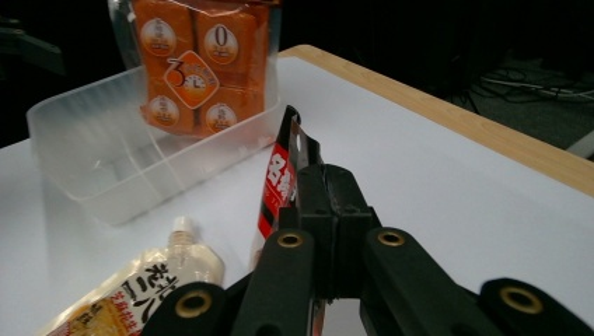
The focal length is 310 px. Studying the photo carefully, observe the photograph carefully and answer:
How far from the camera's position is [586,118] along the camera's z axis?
1.364m

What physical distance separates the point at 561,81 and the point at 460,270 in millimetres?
1926

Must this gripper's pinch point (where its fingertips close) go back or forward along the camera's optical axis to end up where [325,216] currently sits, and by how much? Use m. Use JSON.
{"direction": "back", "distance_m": 0.035}

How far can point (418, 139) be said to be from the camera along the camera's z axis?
13.43 inches

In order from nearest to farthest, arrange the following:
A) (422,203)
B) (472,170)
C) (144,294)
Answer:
(144,294)
(422,203)
(472,170)

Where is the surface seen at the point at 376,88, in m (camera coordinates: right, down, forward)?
(0.120, -0.120, 0.460)

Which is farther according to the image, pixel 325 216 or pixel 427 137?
pixel 427 137

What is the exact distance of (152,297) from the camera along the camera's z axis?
0.228 metres

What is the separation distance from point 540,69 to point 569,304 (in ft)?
6.614

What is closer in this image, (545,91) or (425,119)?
(425,119)

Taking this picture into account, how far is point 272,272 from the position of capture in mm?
58

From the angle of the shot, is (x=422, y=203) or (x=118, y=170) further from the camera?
(x=118, y=170)

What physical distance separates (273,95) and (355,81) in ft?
0.637

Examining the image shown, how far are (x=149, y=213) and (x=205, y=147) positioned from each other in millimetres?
89

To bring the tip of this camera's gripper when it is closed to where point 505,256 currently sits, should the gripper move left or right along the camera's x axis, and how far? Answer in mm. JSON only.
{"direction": "right", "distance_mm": 149}

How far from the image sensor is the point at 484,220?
0.837ft

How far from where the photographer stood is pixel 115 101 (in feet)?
1.172

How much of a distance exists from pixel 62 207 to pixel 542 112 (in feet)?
5.999

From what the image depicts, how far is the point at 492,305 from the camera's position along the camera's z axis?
52 mm

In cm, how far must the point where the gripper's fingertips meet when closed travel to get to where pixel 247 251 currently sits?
17.0

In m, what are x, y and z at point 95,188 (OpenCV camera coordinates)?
(-0.230, 0.023, 0.347)

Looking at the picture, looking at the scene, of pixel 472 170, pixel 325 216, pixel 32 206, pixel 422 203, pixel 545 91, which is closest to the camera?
pixel 325 216

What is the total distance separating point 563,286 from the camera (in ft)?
0.686

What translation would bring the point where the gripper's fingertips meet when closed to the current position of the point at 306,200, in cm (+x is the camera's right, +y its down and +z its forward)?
(-0.6, 0.3, -2.7)

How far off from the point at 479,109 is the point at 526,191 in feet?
4.723

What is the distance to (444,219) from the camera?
0.261 m

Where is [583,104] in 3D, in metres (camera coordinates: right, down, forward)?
(1.367, -0.304, 1.443)
